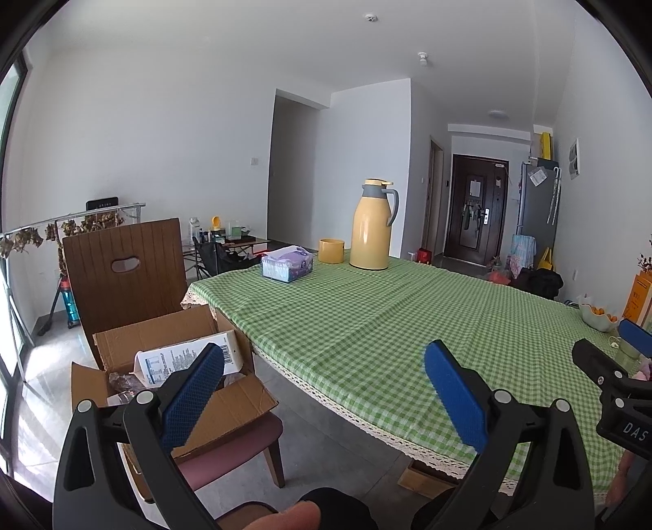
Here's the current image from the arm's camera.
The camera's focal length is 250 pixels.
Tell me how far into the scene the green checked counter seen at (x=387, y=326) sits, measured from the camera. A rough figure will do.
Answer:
Roughly 49 cm
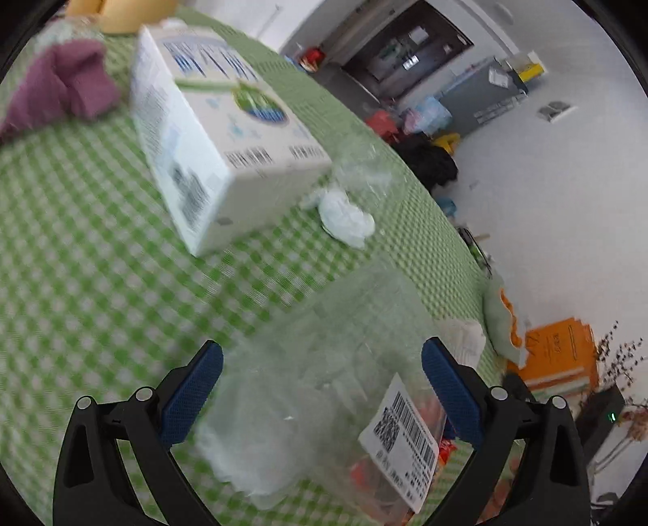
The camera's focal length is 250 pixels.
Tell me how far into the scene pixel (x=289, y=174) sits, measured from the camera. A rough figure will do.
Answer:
Roughly 11 cm
